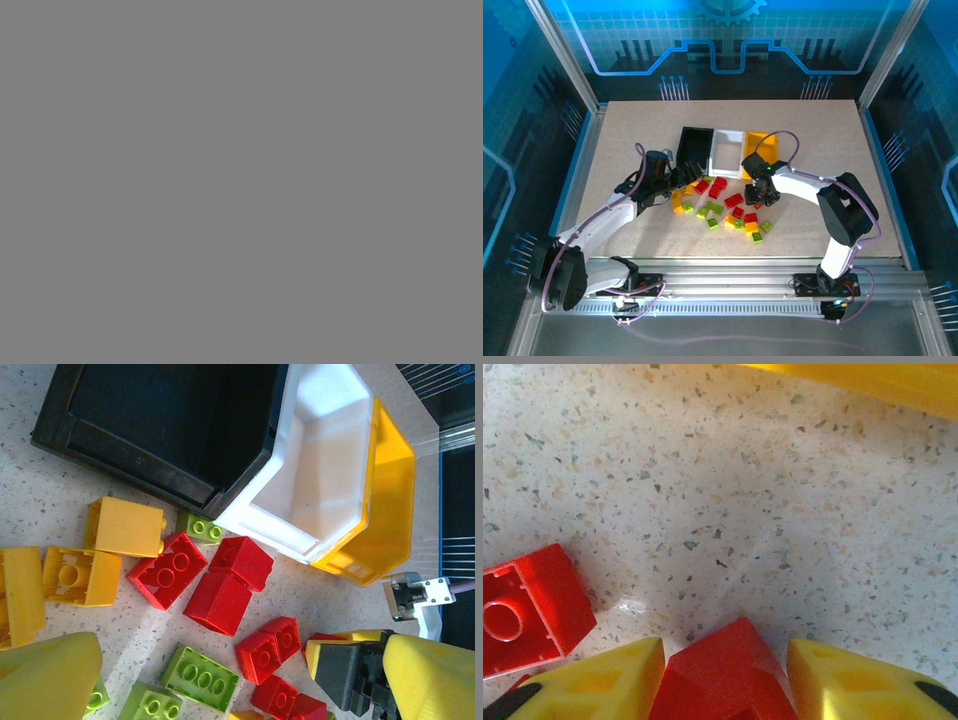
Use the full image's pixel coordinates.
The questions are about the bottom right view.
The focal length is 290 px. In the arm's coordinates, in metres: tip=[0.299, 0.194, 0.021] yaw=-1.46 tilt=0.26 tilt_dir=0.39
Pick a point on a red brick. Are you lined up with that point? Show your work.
Red brick: at (720, 675)
Where the gripper would land: (726, 652)
Error right in the image ≈ -0.001 m
Error up in the image ≈ 0.000 m
Image right, in the arm's axes = (cos(yaw), sin(yaw)) = (cos(-1.46), sin(-1.46)) = (0.111, -0.994)
Image up, in the arm's axes = (-sin(yaw), cos(yaw)) = (0.994, 0.111)
Move = error right · image right + error up · image up = -0.001 · (0.111, -0.994) + 0.000 · (0.994, 0.111) = (0.000, 0.001) m
New position = tip + move = (0.299, 0.194) + (0.000, 0.001) = (0.299, 0.195) m
Length of the move = √(0.000² + 0.001²) = 0.001 m
Lined up (within 0.02 m)? 0.001 < 0.02, so yes
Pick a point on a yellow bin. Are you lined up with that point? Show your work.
Yellow bin: at (869, 383)
Where the gripper would land: (726, 652)
Error right in the image ≈ 0.029 m
Error up in the image ≈ 0.072 m
Image right, in the arm's axes = (cos(yaw), sin(yaw)) = (cos(-1.46), sin(-1.46)) = (0.111, -0.994)
Image up, in the arm's axes = (-sin(yaw), cos(yaw)) = (0.994, 0.111)
Move = error right · image right + error up · image up = 0.029 · (0.111, -0.994) + 0.072 · (0.994, 0.111) = (0.075, -0.021) m
New position = tip + move = (0.299, 0.194) + (0.075, -0.021) = (0.374, 0.173) m
Length of the move = √(0.075² + (-0.021)²) = 0.078 m
Lined up (within 0.02 m)? 0.078 ≥ 0.02, so no
